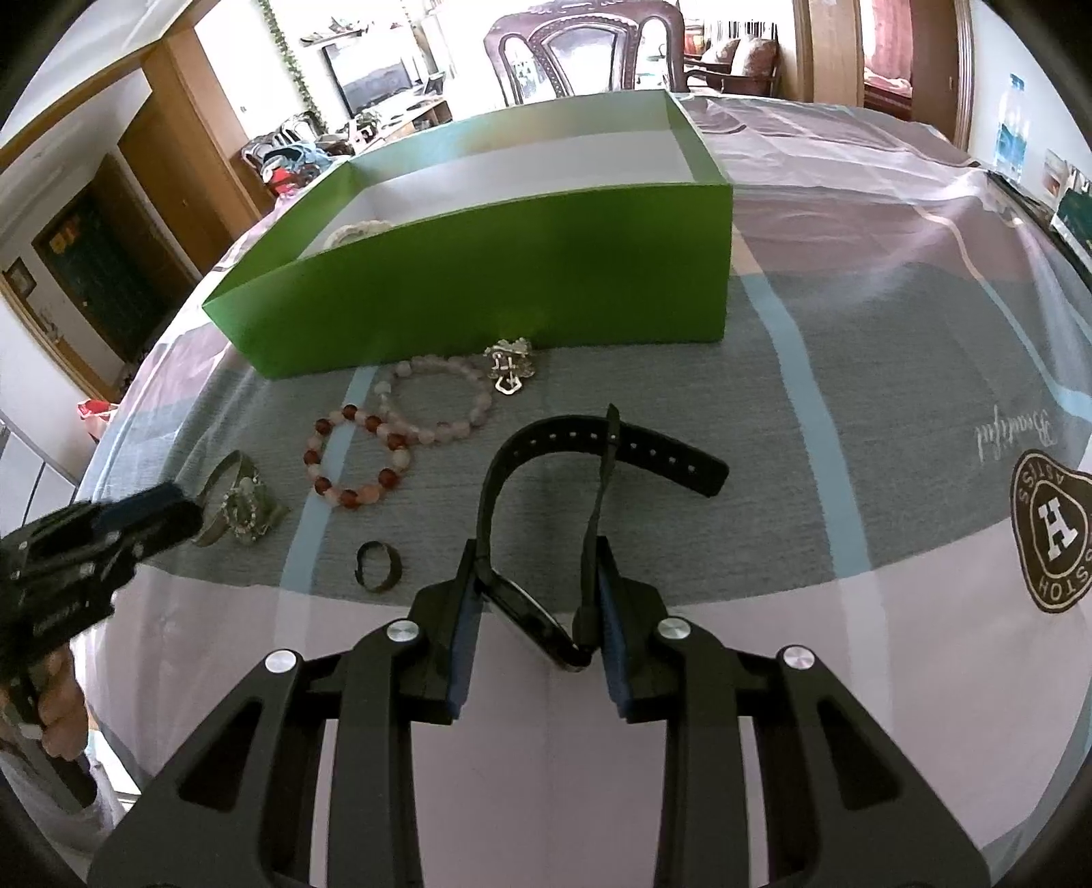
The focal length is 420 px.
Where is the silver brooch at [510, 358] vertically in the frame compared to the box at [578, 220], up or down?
down
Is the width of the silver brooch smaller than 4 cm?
Yes
